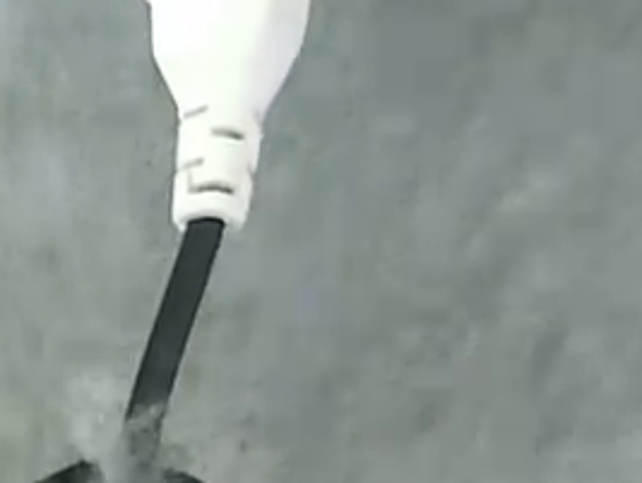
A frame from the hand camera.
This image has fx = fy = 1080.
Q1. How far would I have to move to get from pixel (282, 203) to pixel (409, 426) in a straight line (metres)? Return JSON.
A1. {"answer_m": 0.054}

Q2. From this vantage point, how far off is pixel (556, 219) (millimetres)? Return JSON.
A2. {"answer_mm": 206}

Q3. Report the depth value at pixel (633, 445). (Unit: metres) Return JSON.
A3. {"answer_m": 0.225}

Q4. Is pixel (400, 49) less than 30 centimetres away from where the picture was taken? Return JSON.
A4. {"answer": true}

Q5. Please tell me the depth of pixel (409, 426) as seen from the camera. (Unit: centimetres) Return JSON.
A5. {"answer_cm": 22.0}

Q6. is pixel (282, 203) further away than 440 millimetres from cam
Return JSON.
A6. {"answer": false}

